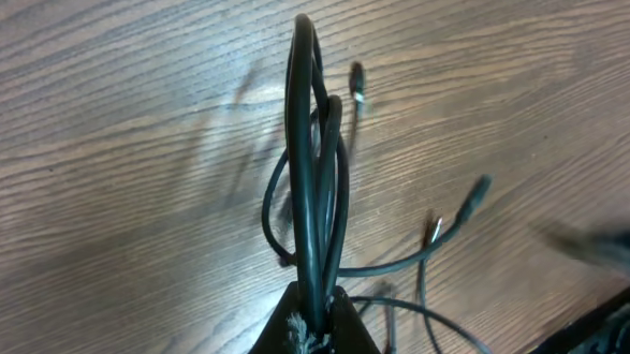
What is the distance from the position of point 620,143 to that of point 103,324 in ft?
1.875

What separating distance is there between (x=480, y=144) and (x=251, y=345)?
0.285m

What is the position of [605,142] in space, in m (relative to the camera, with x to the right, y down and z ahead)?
(0.349, -0.042, 0.405)

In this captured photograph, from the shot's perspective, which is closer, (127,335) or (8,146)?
(8,146)

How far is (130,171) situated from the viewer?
25.0cm

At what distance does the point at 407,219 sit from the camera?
327 millimetres

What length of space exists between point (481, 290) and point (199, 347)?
285mm

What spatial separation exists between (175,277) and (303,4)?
0.234 m

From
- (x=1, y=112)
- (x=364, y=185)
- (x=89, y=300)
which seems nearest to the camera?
(x=1, y=112)

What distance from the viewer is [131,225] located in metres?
0.254

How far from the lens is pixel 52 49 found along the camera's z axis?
22.8cm

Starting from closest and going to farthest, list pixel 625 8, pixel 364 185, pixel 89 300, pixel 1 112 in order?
pixel 1 112 → pixel 89 300 → pixel 364 185 → pixel 625 8

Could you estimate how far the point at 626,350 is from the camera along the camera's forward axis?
37.9 cm

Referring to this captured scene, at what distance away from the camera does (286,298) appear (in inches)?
3.23

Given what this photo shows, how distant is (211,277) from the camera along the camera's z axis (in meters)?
0.275

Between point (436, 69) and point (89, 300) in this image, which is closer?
point (89, 300)

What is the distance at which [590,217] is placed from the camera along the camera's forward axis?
16.17 inches

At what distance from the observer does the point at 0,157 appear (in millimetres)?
226

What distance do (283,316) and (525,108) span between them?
38.1 centimetres

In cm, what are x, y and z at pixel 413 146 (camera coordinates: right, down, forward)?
(9.2, -2.8, 32.1)

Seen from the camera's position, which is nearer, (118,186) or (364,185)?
(118,186)

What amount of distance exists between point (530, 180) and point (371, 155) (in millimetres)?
197

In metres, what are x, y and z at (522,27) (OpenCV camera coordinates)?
(0.211, -0.153, 0.348)
